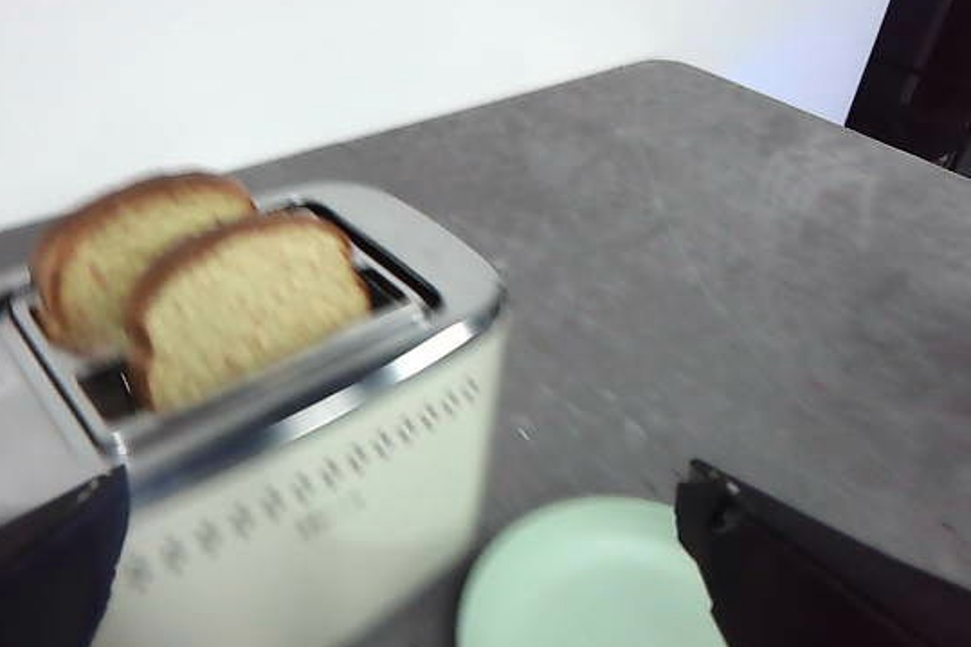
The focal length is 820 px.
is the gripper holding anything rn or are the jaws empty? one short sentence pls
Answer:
The jaws are open and empty.
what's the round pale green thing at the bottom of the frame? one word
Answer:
plate
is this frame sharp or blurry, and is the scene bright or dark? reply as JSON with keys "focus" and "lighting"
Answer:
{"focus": "blurry", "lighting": "bright"}
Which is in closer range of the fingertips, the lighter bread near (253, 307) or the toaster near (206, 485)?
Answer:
It's the toaster.
